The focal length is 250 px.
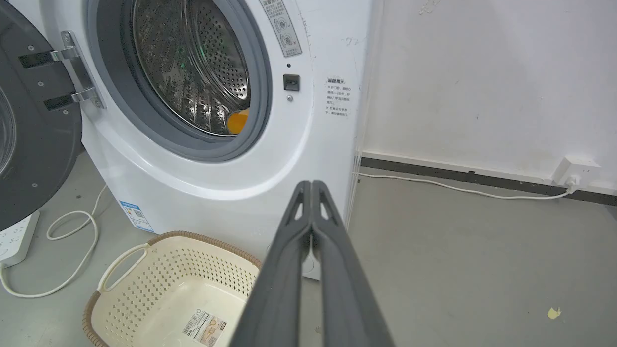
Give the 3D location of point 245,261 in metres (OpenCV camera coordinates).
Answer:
(-0.128, 0.178, 0.488)

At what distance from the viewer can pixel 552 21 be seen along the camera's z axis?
0.576 metres

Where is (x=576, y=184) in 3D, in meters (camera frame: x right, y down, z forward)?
(0.856, 0.037, 0.751)

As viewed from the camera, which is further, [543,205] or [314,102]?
[543,205]

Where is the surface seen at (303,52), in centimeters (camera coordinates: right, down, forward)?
(-0.7, -15.2, 30.3)

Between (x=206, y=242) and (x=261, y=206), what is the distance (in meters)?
0.165

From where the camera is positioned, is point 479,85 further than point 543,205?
No

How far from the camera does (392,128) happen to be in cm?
84.8

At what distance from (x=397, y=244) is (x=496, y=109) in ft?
1.662

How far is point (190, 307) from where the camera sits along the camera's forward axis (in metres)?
0.547

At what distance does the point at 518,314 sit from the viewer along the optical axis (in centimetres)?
53.4

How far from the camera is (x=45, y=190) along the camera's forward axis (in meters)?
0.441

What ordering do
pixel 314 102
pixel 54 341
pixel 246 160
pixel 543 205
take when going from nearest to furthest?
pixel 314 102 → pixel 246 160 → pixel 54 341 → pixel 543 205

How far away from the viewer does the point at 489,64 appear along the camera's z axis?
0.667 meters

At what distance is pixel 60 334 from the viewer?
49.9 cm

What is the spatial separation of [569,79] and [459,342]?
0.739m

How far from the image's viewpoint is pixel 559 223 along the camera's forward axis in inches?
28.70

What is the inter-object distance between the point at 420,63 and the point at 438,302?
0.643 meters

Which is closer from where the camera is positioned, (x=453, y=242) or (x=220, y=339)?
(x=220, y=339)

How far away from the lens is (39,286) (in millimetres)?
582

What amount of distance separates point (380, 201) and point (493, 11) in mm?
596

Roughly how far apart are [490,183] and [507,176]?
0.174 feet

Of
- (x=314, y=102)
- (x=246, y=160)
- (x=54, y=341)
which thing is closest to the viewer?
(x=314, y=102)
